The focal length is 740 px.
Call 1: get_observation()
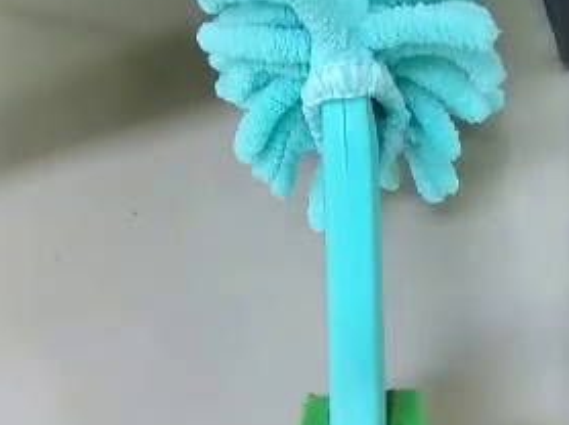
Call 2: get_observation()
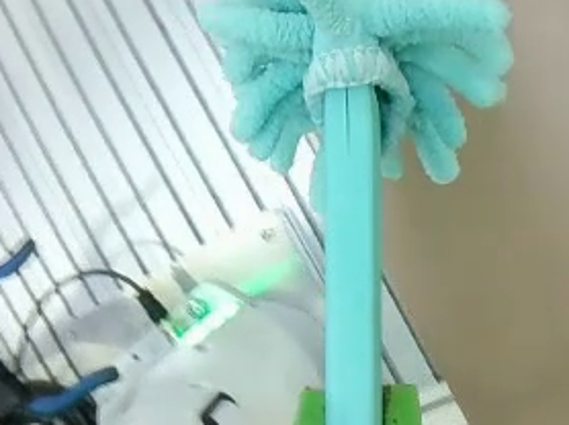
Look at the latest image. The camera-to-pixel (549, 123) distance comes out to 36 cm.
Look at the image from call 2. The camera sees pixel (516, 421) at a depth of 40 cm.
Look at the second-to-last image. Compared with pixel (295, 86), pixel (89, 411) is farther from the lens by 11 cm.
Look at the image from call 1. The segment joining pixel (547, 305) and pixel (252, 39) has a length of 12 cm.
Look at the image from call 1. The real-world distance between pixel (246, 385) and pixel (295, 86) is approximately 12 cm.
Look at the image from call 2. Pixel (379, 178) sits 12 cm from the camera.
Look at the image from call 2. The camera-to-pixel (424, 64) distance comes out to 13 cm.
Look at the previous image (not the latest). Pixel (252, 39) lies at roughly 14 cm from the camera.
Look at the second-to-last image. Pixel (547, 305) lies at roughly 20 cm from the camera.
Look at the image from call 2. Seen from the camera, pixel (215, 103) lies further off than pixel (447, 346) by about 16 cm.
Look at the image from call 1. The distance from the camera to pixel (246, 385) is 23 cm.
